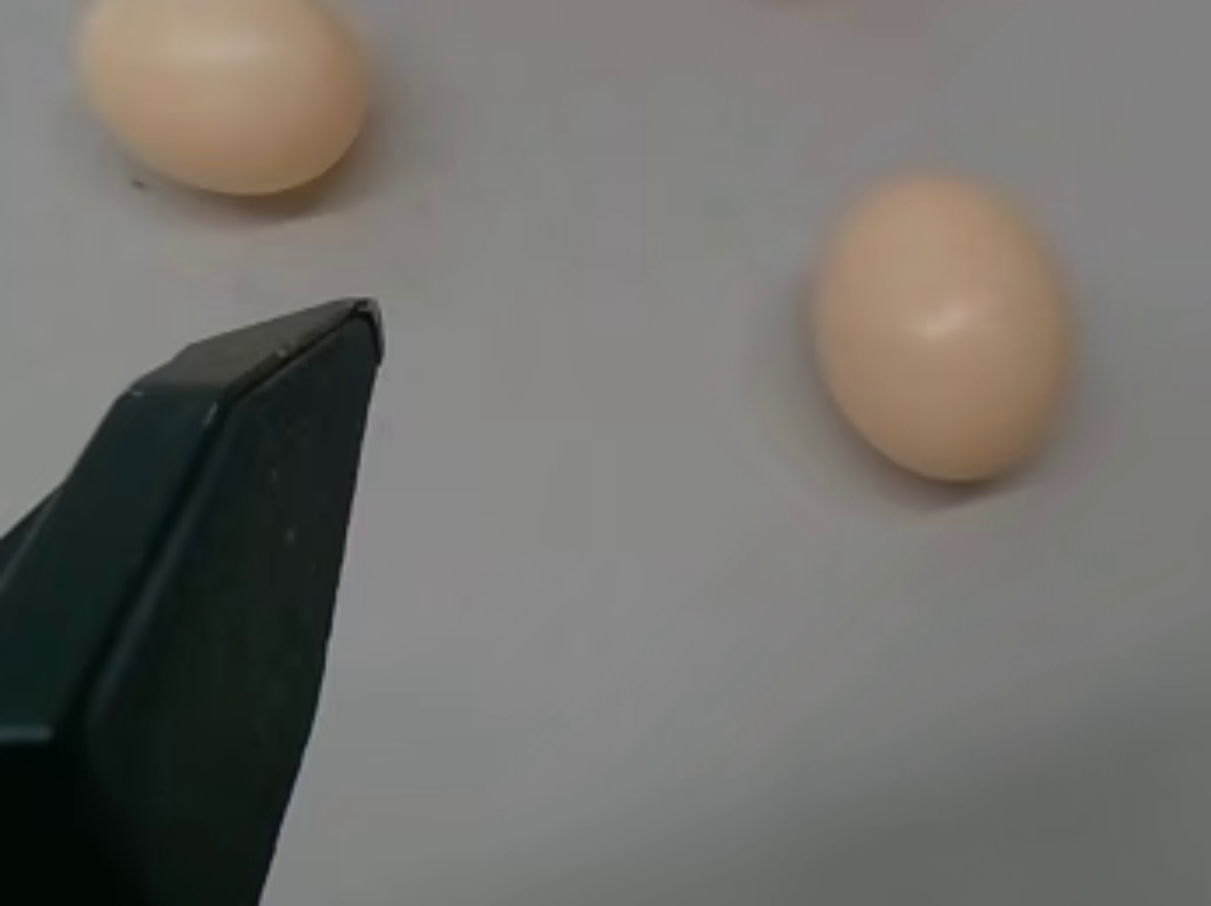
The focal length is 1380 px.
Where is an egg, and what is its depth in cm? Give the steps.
Location: (939, 292)
Endpoints: (943, 176), (943, 480)
Size in pixels = 480 - 176 = 304 px
Physical size ≈ 4.6 cm
Distance = focal length * physical size / size in pixels = 1380 * 4.6 / 304 = 20.9 cm
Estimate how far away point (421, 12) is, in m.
0.261
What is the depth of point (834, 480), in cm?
21.1
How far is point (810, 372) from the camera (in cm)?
22.2
